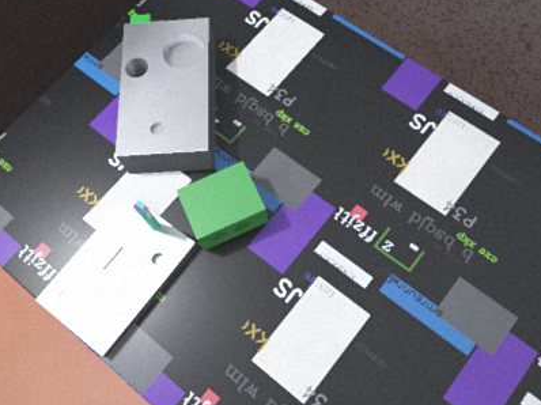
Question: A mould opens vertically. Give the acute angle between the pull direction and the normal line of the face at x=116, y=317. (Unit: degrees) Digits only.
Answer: 0

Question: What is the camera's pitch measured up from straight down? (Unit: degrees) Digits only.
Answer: 22

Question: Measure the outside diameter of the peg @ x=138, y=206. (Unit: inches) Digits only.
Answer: 0.5

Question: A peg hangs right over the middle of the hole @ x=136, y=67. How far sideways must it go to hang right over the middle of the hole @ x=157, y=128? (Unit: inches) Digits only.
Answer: 3.5

